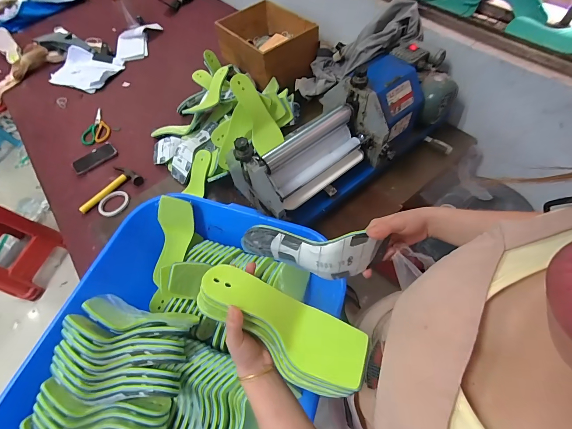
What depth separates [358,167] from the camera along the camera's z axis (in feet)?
2.633

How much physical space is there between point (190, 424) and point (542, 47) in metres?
1.218

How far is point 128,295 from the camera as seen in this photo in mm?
638

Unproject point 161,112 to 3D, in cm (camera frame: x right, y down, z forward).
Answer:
(-49.6, -40.6, 112.5)

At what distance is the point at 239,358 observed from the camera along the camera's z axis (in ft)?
1.226

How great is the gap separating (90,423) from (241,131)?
692mm

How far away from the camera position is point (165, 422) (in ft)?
1.735

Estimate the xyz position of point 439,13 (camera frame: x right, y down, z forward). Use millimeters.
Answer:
(467, -613, 880)

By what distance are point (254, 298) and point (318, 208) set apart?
1.400ft

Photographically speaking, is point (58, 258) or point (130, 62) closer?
point (130, 62)

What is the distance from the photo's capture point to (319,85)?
1.047m

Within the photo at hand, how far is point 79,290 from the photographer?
0.571 meters

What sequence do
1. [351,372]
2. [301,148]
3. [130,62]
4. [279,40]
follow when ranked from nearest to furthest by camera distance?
[351,372] → [301,148] → [279,40] → [130,62]

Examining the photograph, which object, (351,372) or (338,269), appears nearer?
(351,372)

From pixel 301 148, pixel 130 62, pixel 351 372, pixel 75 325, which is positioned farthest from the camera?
pixel 130 62

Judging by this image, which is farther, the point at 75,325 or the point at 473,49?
the point at 473,49

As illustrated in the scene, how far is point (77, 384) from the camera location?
0.481m

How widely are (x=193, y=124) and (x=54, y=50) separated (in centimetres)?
93.4

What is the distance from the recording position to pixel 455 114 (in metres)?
0.934

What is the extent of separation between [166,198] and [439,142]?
808mm

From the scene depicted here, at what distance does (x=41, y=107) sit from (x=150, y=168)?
64.5 centimetres

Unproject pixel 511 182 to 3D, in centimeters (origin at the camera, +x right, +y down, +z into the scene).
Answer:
(72.6, -10.1, 92.5)

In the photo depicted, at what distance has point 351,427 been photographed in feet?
1.586
